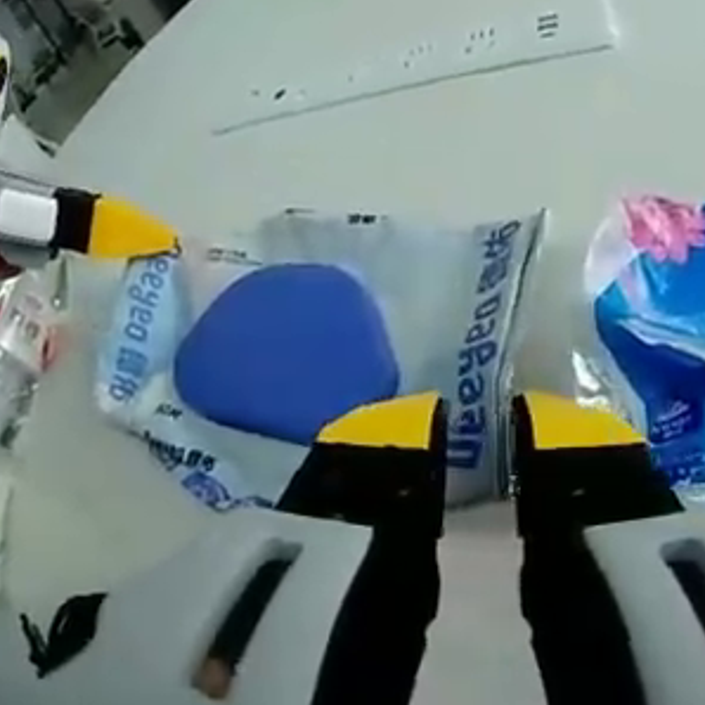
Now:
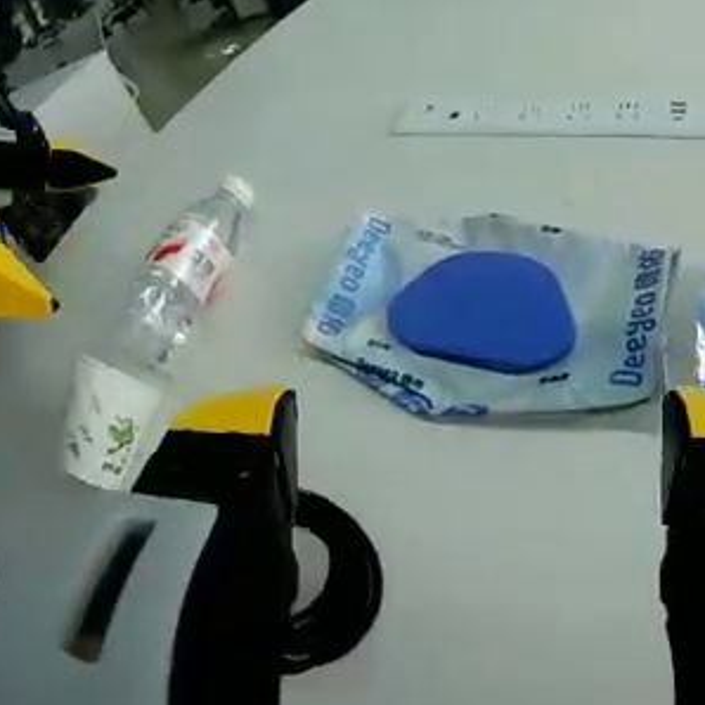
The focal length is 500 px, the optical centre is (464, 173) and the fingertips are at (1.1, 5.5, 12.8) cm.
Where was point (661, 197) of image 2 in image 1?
[527, 143]
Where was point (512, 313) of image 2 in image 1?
[311, 352]
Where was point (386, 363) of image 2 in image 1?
[173, 436]
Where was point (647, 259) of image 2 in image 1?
[496, 241]
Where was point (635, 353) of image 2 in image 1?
[470, 407]
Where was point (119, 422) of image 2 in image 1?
out of view
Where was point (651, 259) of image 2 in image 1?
[502, 239]
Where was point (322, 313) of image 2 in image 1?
[112, 374]
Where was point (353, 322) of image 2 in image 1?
[145, 382]
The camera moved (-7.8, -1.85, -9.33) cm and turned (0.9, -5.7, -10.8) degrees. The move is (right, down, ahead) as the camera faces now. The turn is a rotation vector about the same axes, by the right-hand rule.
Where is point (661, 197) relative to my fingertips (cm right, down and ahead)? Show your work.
Same point in image 1: (527, 143)
Lens distortion: too large to triangulate
Depth by eye ≈ 31.2 cm
Right of the camera ≈ 13.0 cm
Down from the camera ≈ 1.6 cm
From the fingertips = (right, down, depth) - fingertips = (13.0, 1.6, 31.2) - (1.1, 5.5, 12.8) = (11.9, -3.9, 18.4) cm
Between the fingers? no
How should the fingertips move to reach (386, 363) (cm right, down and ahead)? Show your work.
Same point in image 1: (173, 436)
Lens distortion: too large to triangulate
Depth by eye ≈ 26.4 cm
Right of the camera ≈ -4.4 cm
Down from the camera ≈ 10.7 cm
From the fingertips = (right, down, depth) - fingertips = (-4.4, 10.7, 26.4) - (1.1, 5.5, 12.8) = (-5.5, 5.2, 13.6) cm
Between the fingers? no
